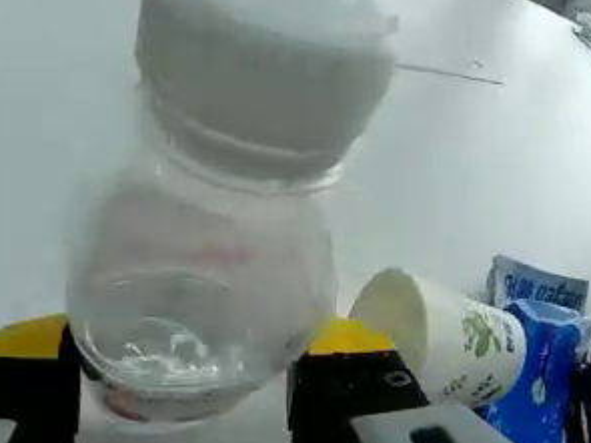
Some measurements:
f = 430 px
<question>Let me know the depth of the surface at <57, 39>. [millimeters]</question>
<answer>285 mm</answer>
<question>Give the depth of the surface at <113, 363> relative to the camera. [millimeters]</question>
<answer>87 mm</answer>
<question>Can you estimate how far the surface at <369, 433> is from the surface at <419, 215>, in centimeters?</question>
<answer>24.5 cm</answer>
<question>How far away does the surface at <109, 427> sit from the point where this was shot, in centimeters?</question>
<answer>15.4 cm</answer>
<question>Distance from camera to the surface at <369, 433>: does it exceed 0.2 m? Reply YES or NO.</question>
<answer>NO</answer>
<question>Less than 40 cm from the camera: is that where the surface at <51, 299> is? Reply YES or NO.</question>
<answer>YES</answer>
